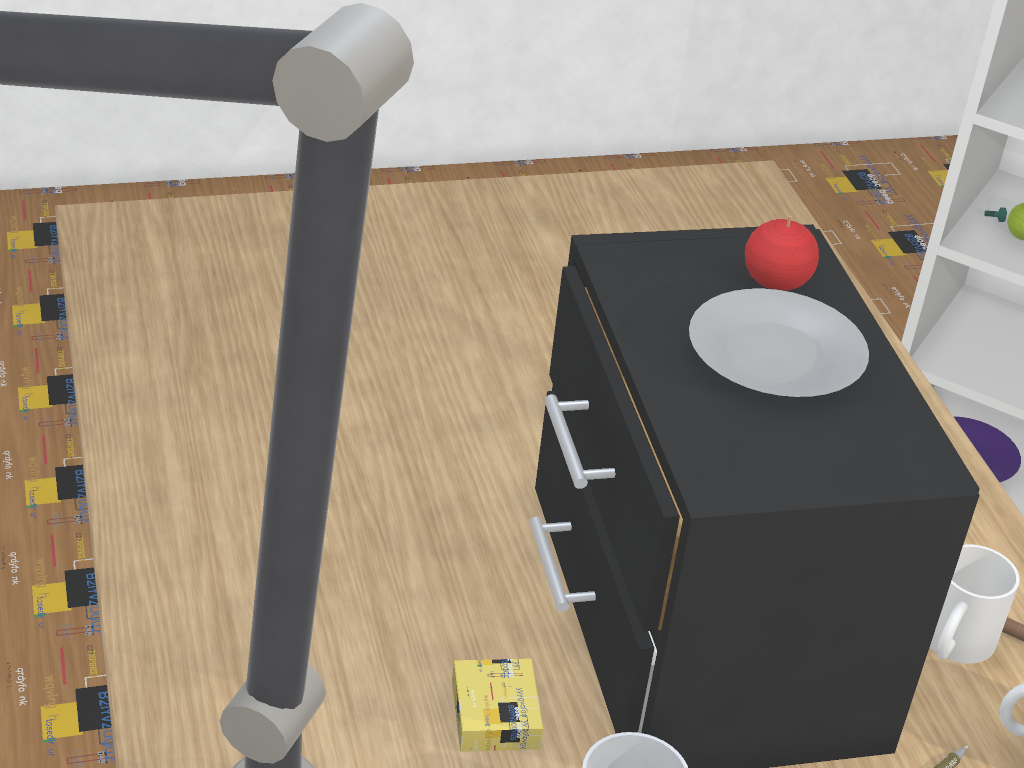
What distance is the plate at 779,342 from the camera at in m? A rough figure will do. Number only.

1.5

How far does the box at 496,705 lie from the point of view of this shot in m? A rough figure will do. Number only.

1.5

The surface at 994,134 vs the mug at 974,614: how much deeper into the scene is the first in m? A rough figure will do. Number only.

1.3

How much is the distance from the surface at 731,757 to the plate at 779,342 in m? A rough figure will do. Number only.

0.3

